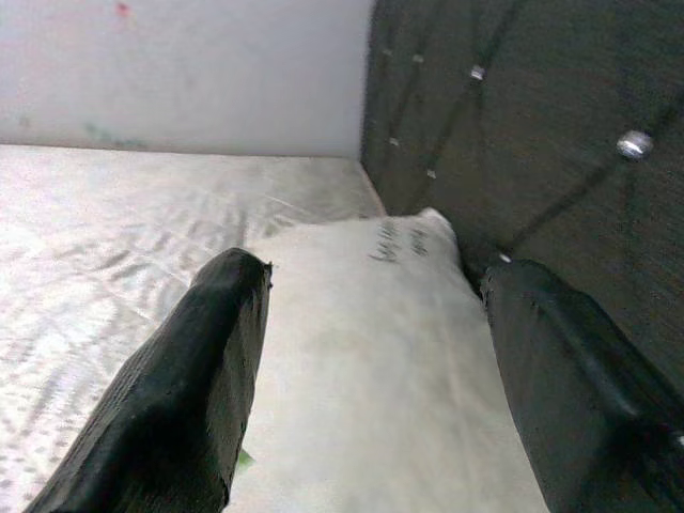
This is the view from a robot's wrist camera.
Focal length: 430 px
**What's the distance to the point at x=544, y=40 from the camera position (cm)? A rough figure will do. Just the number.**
42

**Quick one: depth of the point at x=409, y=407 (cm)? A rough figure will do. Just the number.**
31

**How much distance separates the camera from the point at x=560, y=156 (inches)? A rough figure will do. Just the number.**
16

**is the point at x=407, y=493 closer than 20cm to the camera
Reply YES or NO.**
NO

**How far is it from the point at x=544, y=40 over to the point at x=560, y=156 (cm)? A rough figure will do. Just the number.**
12

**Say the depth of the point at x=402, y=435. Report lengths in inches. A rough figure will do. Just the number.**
11

